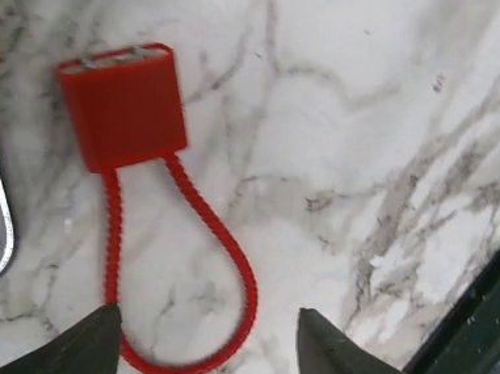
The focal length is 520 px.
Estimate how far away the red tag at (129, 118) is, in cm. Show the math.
True span ≈ 3.3 cm
Opposite edges: (112, 51), (140, 162)
Span in pixels = √((140 − 112)² + (162 − 51)²) = 114 px
Distance = focal length × true span / span in pixels = 520 × 3.3 / 114 = 15.1 cm
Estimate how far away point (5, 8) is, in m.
0.141
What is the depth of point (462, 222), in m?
0.258
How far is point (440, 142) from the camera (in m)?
0.227
